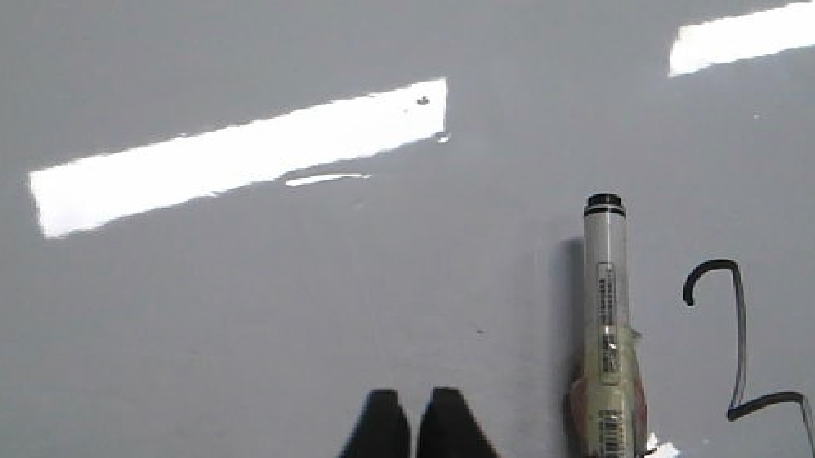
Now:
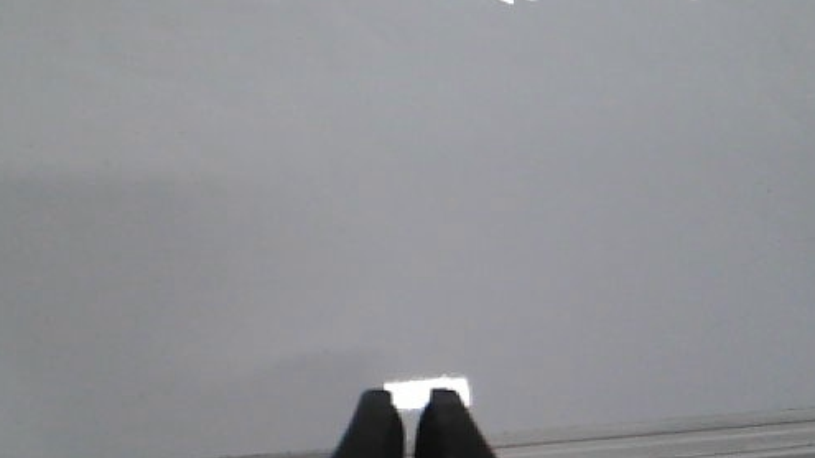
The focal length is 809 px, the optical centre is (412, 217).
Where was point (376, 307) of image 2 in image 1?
out of view
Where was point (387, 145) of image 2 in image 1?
out of view
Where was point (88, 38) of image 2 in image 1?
out of view
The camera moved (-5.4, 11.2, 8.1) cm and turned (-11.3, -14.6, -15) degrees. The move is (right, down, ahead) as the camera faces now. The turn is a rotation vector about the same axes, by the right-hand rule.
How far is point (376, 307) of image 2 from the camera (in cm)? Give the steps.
Same point in image 1: out of view, so can't triangulate
Depth ~ 17.8 cm
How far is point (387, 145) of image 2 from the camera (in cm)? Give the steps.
Same point in image 1: out of view, so can't triangulate
Depth ~ 18.9 cm
